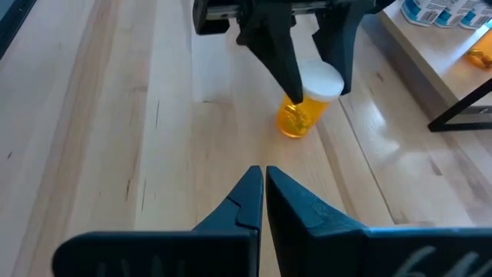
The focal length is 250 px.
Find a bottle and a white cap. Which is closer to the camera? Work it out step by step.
Bottle: at (297, 116), depth ≈ 22.9 cm
White cap: at (321, 79), depth ≈ 20.5 cm
Compare the depths: 20.5 < 22.9
Answer: white cap
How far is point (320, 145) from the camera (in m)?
0.258
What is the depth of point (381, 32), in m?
0.421
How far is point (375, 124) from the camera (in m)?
0.292
